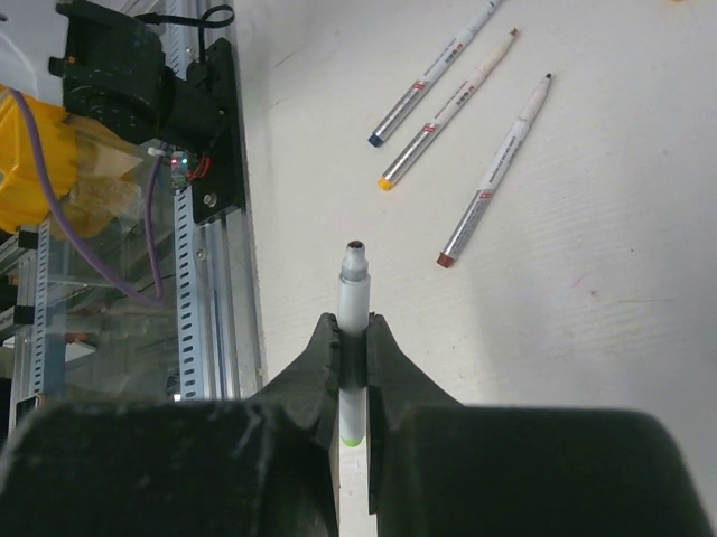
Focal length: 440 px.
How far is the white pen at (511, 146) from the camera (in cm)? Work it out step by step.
Real size ≈ 13.3 cm
Endpoints: (443, 266), (552, 75)
Size in the image = sqrt((552 - 443)^2 + (266 - 75)^2) = 220 px
Depth = focal length * real size / size in the image = 440 * 13.3 / 220 = 26.6 cm
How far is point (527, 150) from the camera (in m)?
0.265
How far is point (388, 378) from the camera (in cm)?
8.9
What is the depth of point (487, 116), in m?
0.283
